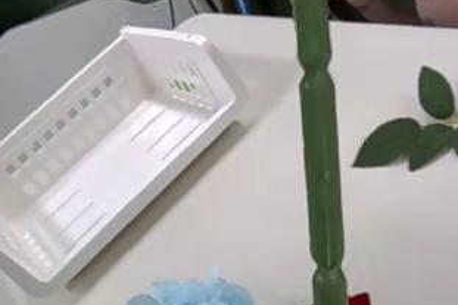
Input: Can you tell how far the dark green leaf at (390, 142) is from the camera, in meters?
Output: The camera is 0.568 m from the dark green leaf at (390, 142).
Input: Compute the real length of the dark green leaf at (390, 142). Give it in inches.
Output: Somewhere around 2.6 in.
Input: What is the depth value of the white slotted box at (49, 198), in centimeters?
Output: 87.9 cm, roughly.
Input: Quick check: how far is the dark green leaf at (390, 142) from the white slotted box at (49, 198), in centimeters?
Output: I'd say 52.3 cm.
